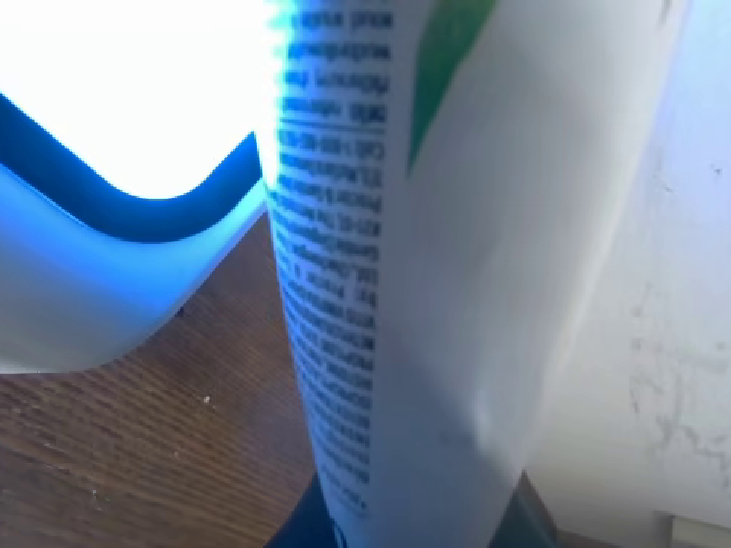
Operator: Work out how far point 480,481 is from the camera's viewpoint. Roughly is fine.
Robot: 6cm
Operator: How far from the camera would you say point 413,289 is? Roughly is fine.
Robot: 6cm
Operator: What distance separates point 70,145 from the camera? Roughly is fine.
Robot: 7cm
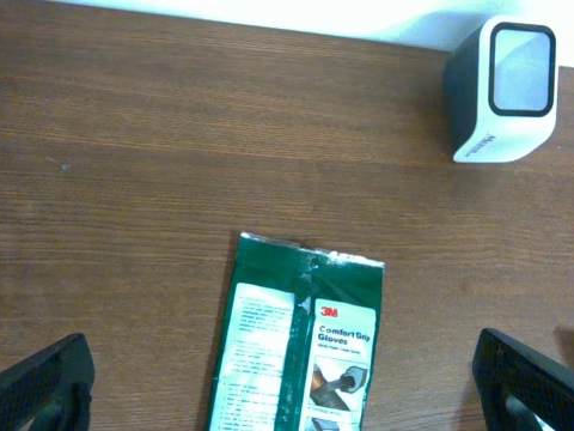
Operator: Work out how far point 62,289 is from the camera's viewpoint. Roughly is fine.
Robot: 31cm
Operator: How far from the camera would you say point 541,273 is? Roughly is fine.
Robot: 41cm
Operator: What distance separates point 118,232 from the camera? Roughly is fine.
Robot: 33cm
